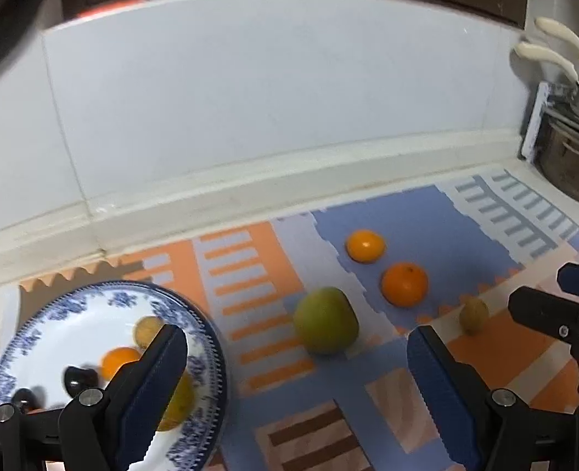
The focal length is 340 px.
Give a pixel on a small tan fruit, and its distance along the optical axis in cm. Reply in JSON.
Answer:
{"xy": [473, 315], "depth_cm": 24.4}

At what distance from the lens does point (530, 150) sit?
50.9 centimetres

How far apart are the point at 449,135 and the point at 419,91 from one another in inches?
4.19

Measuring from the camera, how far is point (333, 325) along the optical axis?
0.224m

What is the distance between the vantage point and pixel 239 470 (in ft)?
0.578

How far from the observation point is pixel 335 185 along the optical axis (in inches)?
16.29

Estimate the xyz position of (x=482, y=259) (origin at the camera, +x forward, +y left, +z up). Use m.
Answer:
(0.326, -0.210, -0.026)

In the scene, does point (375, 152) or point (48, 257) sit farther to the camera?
point (375, 152)

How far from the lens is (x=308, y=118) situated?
1.194ft

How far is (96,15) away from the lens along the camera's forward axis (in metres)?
0.215

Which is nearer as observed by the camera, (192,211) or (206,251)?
(206,251)

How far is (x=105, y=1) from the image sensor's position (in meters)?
0.252

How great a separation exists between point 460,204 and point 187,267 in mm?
347

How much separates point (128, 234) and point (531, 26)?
30.81 inches

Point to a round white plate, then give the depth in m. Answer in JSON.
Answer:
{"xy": [92, 307], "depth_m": 0.268}

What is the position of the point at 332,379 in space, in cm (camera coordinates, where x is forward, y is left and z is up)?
(23.0, -3.1, -10.5)

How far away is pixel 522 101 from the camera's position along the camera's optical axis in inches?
18.99

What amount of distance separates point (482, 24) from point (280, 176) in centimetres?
37.2

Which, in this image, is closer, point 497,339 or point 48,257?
point 497,339
